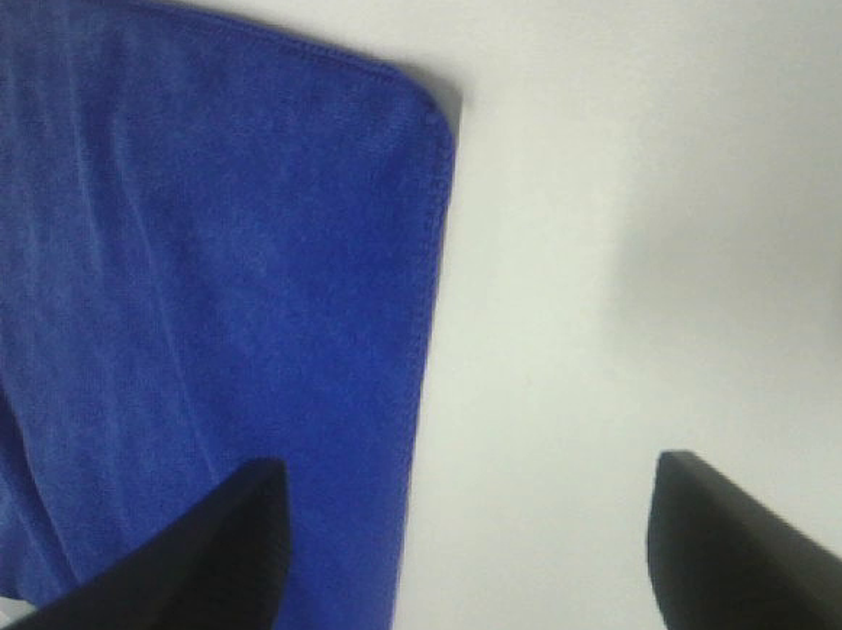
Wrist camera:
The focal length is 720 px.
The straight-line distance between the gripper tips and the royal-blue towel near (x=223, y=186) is 0.17 m.
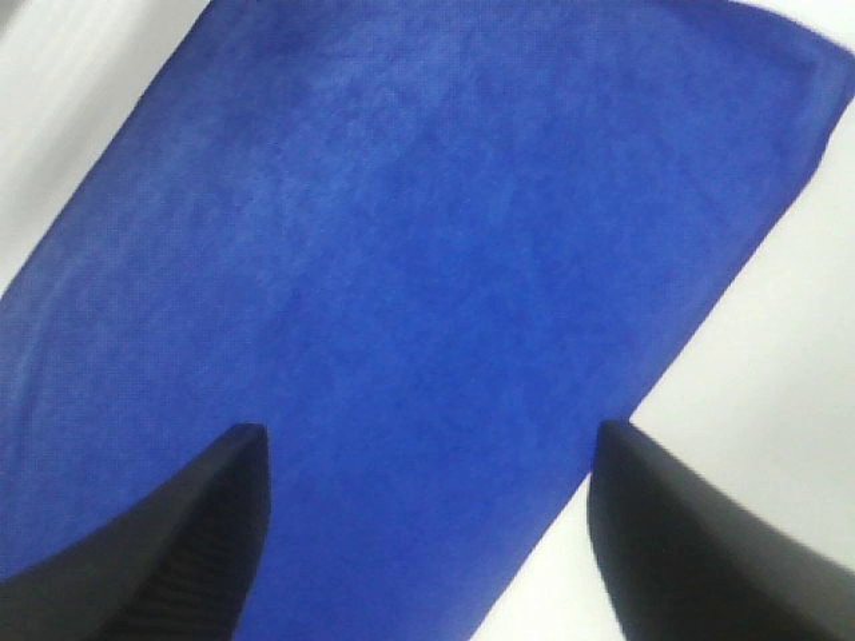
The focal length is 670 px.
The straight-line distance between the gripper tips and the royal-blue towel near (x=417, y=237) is 0.24 m.
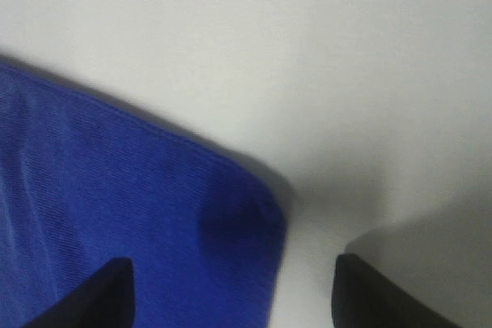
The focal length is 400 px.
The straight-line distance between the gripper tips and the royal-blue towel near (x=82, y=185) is 0.08 m.
